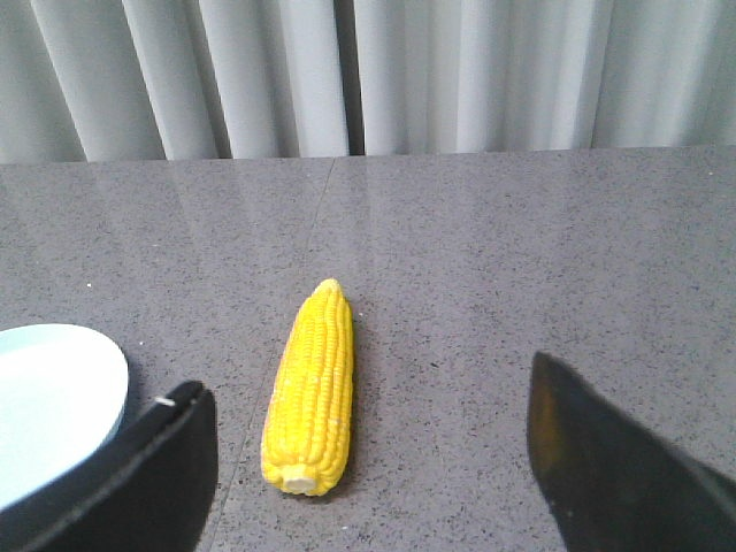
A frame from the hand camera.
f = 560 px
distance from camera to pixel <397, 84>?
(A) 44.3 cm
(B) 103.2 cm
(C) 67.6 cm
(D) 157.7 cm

C

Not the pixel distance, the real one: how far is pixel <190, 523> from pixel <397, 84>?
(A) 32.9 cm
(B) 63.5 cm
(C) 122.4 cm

B

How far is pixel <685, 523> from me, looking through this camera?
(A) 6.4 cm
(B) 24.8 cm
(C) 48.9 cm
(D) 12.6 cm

A

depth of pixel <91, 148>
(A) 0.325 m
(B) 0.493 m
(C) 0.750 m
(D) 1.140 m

C

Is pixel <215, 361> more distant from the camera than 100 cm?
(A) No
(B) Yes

A

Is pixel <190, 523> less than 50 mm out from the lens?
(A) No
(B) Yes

A

